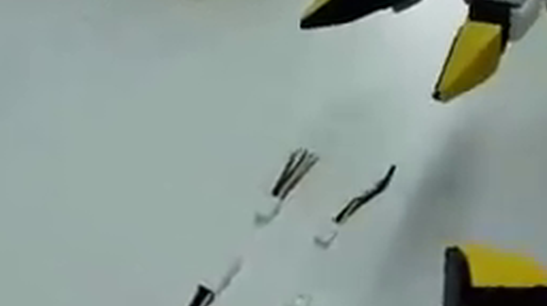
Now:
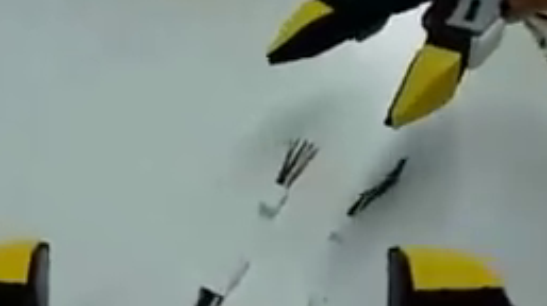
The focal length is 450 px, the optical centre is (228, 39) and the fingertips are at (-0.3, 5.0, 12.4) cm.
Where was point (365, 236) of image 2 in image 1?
[349, 240]
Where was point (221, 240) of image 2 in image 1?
[220, 243]
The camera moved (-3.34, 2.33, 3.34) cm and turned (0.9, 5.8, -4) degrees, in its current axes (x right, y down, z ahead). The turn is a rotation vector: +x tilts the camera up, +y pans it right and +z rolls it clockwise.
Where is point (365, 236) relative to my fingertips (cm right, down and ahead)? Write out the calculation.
Same point in image 1: (349, 240)
Lens distortion: significant, but it mostly cancels in the depth
Corrected for the turn = (349, 240) rotated by (-0.9, -5.8, 4) degrees = (288, 251)
Parallax in x = 288 - 365 = -77 px
Pixels from centre = 288 - 228 = 60 px
Depth = (focal length * move right - pixels from centre * move ahead) / parallax = (450 * (-3.34) - 60 * 3.34) / (-77) = (-1503 - 200.4) / (-77) = -1703.4 / (-77) = 22.1 cm
Right of the camera: about 7.5 cm
Down from the camera: about 10.8 cm
Offset = (right, down, depth) - fingertips = (7.5, 10.8, 22.1) - (-0.3, 5.0, 12.4) = (7.8, 5.8, 9.7) cm
Between the fingers? no
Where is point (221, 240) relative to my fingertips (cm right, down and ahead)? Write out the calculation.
Same point in image 1: (220, 243)
Lens distortion: significant, but it mostly cancels in the depth
Corrected for the turn = (220, 243) rotated by (-0.9, -5.8, 4) degrees = (159, 251)
Parallax in x = 159 - 221 = -62 px
Pixels from centre = 159 - 228 = -69 px
Depth = (focal length * move right - pixels from centre * move ahead) / parallax = (450 * (-3.34) - (-69) * 3.34) / (-62) = (-1503 - (-230.46)) / (-62) = -1272.54 / (-62) = 20.5 cm
Right of the camera: about -0.4 cm
Down from the camera: about 9.9 cm
Offset = (right, down, depth) - fingertips = (-0.4, 9.9, 20.5) - (-0.3, 5.0, 12.4) = (-0.1, 4.9, 8.1) cm
Between the fingers? no
